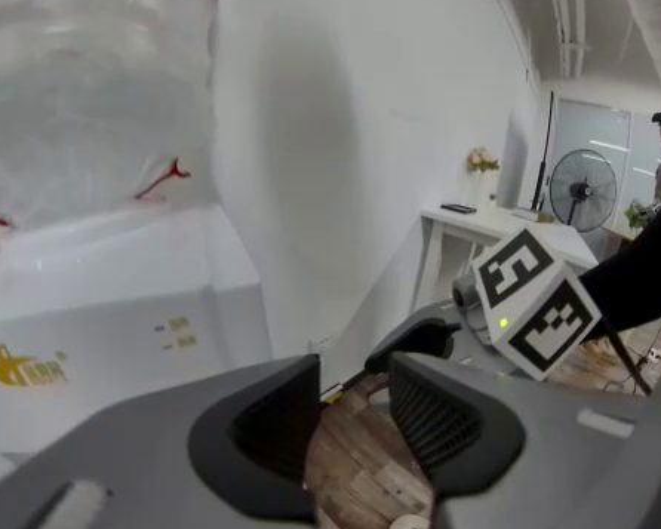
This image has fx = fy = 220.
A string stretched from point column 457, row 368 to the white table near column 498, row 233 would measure 69.5 centimeters.
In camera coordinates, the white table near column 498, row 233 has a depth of 57.1 centimeters.
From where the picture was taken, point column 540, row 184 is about 115.5 centimeters away.
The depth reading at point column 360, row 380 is 92.6 centimeters.
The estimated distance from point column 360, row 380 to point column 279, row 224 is 79.9 centimeters.
